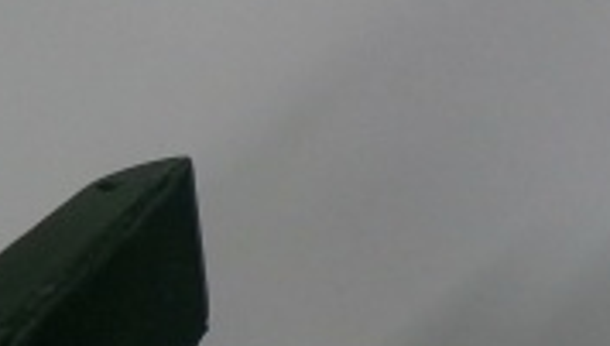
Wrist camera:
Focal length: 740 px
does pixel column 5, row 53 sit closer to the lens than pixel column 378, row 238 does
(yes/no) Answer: No.
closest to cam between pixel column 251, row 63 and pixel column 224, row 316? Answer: Pixel column 224, row 316.
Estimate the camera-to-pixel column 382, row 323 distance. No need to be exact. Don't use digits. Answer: Fourteen centimetres.
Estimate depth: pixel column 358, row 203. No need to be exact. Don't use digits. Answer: Sixteen centimetres.
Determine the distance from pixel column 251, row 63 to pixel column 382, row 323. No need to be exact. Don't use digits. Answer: Seven centimetres.
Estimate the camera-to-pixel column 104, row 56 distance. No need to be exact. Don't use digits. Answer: Twenty centimetres.
